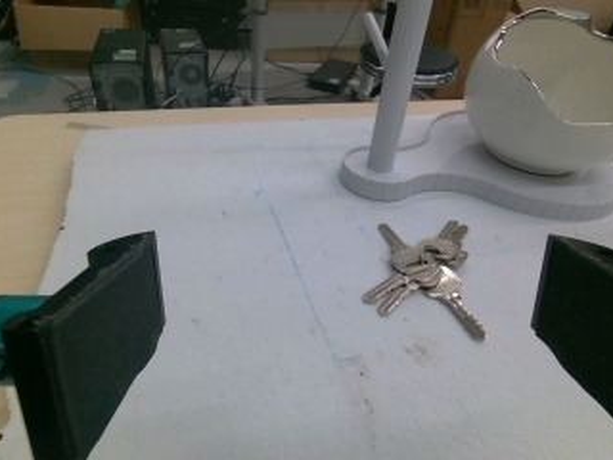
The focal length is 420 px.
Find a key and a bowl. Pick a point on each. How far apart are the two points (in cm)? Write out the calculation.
Key: at (443, 292), depth ≈ 23.9 cm
Bowl: at (564, 94), depth ≈ 36.5 cm
Gap in the image plane ≈ 21.5 cm
Depth gap = 36.5 - 23.9 = 12.6 cm
Straight-line distance = √(gap in the image plane² + depth gap²) = √(21.5² + 12.6²) = 24.9 cm
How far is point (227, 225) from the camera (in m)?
0.27
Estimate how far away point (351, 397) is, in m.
0.18
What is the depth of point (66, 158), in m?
0.35
